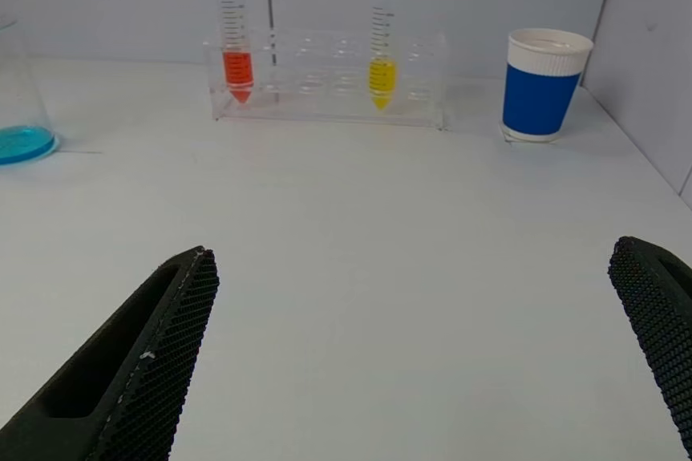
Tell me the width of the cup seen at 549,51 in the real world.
2.4 in.

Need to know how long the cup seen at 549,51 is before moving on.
4.2 in.

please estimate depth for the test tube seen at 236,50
20.3 in.

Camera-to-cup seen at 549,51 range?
17.9 in.

